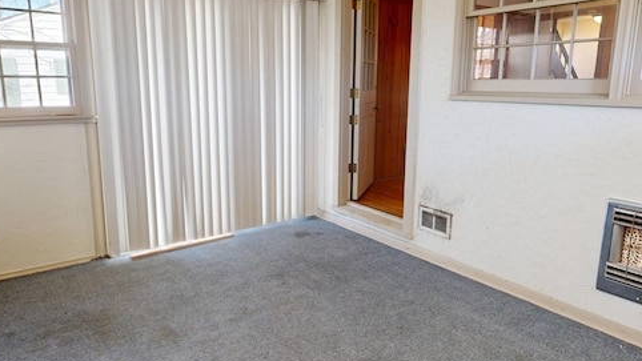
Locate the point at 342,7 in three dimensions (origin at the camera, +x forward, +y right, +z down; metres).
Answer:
(3.80, 0.19, -1.54)

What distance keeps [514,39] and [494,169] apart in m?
0.83

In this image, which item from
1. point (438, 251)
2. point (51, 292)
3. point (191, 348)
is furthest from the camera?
point (438, 251)

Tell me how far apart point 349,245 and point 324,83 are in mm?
1534

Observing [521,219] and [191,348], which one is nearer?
[191,348]

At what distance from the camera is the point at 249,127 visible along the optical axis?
3.70 meters

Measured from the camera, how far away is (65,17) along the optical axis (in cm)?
282

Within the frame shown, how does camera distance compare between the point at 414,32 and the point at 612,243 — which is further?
the point at 414,32

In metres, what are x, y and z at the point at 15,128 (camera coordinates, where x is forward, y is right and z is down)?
(2.78, -2.02, -0.34)

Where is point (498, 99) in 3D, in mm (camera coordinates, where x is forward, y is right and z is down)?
(2721, 1096, -505)

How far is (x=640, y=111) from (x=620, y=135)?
0.14m

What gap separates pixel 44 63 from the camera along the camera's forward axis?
2826 millimetres

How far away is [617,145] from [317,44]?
99.7 inches

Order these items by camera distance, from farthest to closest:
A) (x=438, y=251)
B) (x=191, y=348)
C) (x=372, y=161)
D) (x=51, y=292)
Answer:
(x=372, y=161) > (x=438, y=251) > (x=51, y=292) > (x=191, y=348)

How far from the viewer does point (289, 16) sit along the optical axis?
3743 mm

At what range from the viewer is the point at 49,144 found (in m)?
2.91

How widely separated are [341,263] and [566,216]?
4.88ft

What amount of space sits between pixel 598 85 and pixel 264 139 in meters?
2.46

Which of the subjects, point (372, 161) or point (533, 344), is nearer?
point (533, 344)

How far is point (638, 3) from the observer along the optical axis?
2177 millimetres

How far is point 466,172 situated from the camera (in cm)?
301

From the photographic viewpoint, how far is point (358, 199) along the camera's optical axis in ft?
14.3

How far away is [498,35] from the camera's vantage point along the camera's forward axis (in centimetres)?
283
